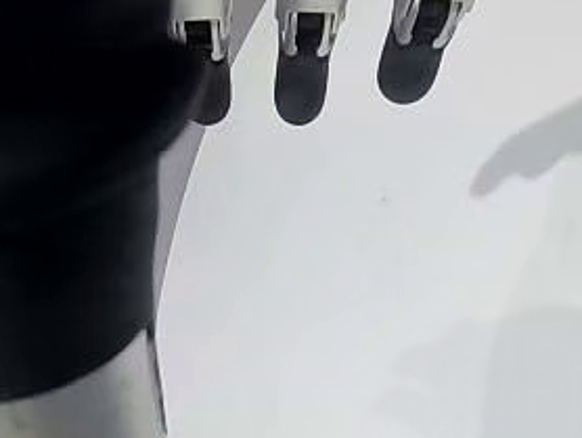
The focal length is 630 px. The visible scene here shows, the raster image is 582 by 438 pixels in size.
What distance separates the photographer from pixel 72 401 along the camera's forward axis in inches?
2.71

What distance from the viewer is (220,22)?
147 millimetres

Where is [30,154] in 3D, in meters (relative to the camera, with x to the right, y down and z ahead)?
(-0.023, -0.006, 0.053)

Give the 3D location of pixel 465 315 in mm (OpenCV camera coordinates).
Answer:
(77, 43, 291)

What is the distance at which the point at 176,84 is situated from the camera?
0.063 m

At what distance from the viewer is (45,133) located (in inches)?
2.11

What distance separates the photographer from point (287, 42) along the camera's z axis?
170mm

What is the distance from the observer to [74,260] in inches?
2.41

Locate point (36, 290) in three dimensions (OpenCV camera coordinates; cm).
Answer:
(-2.5, 0.7, 6.0)

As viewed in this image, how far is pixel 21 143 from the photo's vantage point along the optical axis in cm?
5.3

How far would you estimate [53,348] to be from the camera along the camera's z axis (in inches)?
2.54

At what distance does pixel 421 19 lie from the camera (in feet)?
0.524
